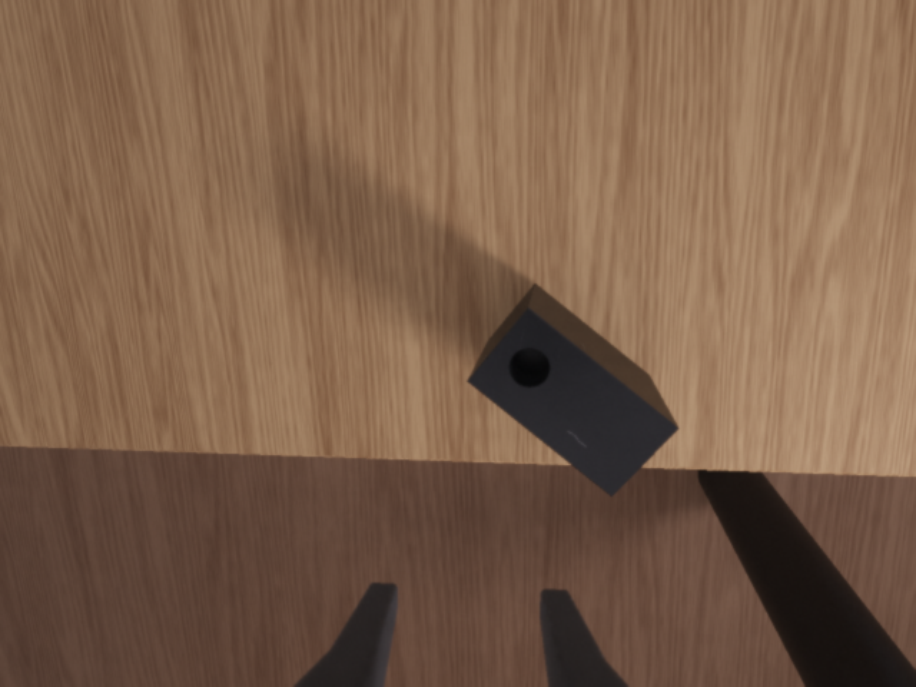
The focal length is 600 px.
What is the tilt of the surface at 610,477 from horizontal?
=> ~0°
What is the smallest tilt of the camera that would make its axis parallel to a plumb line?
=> ~16°
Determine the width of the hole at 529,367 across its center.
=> ~1.5cm
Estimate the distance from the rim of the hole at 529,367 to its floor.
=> ~1.8cm
